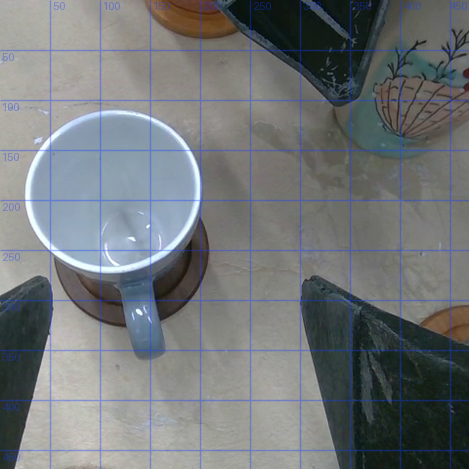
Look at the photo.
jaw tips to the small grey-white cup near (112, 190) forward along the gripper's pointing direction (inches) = 3.1
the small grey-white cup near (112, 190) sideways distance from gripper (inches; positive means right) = -1.3
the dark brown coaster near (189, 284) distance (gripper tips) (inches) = 3.7
